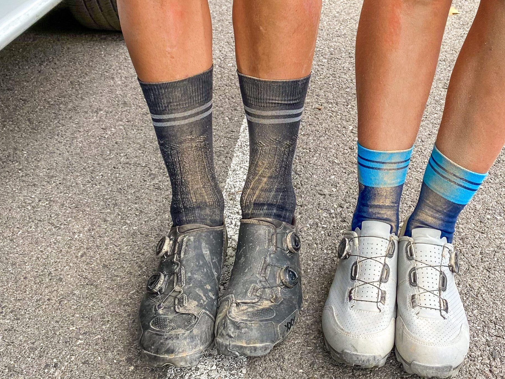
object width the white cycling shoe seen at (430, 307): 8cm
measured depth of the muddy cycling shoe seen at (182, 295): 81cm
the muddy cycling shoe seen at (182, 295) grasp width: 9cm
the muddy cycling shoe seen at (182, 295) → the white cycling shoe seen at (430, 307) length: 30cm
